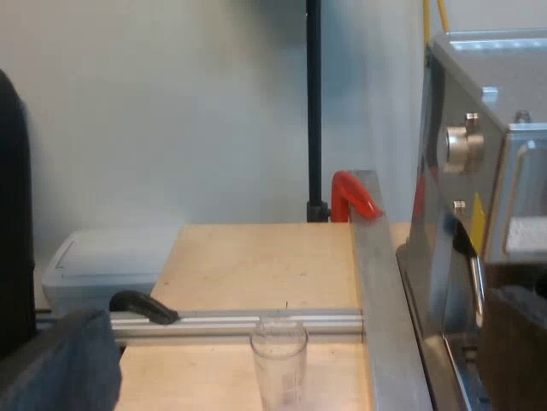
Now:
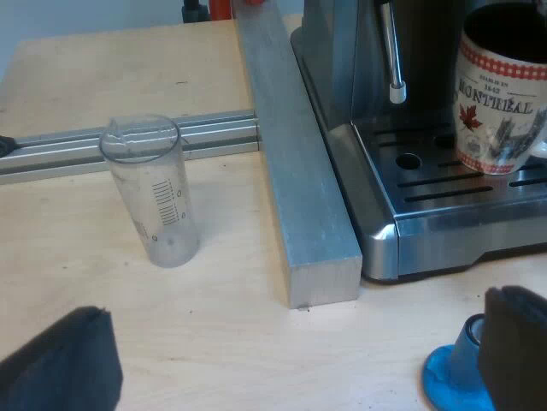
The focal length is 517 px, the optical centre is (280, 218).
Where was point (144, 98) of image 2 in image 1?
[273, 285]
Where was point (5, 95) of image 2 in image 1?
[169, 270]
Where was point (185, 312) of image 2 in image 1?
out of view
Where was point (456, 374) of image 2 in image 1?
out of view
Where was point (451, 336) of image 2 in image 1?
out of view
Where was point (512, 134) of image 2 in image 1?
out of view
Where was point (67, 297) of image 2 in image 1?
out of view
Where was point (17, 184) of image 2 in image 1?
[172, 347]
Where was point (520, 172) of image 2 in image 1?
out of view
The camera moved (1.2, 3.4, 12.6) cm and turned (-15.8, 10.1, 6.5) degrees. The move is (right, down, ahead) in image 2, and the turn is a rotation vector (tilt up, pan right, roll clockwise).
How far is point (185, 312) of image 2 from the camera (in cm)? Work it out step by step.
Match in image 1: out of view, so can't triangulate
Depth ≈ 37.5 cm
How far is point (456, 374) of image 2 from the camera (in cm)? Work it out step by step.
Match in image 1: out of view, so can't triangulate
Depth ≈ 30.1 cm
